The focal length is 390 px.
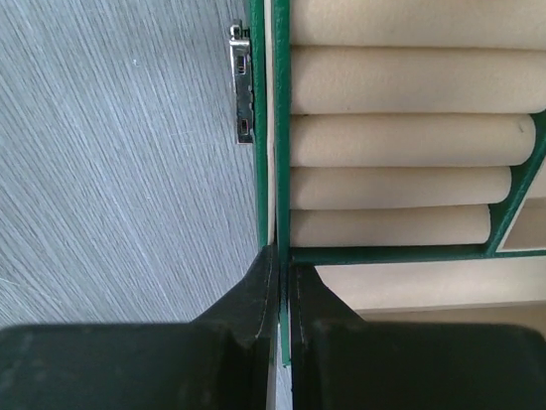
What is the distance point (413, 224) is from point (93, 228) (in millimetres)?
168

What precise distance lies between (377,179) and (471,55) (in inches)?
1.62

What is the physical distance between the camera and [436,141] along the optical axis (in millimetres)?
108

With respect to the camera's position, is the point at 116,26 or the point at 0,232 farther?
the point at 0,232

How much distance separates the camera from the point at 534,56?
0.099 metres

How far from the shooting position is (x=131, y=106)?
174mm

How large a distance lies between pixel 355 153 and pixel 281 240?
3.7 centimetres

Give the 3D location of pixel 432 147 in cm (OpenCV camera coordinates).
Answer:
(4.5, -1.6, 10.9)

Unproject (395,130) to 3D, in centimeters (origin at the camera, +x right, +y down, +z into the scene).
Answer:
(3.4, -2.1, 10.7)

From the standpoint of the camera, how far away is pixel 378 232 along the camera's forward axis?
5.05 inches

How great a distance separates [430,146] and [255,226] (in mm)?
132

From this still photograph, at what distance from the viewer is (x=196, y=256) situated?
0.236 meters

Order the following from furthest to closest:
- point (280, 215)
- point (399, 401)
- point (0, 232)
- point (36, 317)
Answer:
point (36, 317)
point (0, 232)
point (280, 215)
point (399, 401)

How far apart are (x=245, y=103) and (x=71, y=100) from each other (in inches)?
3.70

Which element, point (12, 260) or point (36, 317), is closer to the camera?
point (12, 260)

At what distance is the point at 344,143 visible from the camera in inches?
4.24

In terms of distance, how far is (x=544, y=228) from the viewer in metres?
0.151

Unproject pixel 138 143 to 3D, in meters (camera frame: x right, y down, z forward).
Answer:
(-0.063, -0.029, 0.186)

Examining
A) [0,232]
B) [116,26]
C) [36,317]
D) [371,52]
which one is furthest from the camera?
[36,317]

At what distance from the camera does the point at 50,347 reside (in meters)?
0.034

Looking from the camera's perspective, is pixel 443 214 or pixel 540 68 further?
pixel 443 214

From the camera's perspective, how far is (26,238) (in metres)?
0.215

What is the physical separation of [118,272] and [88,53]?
5.14 inches
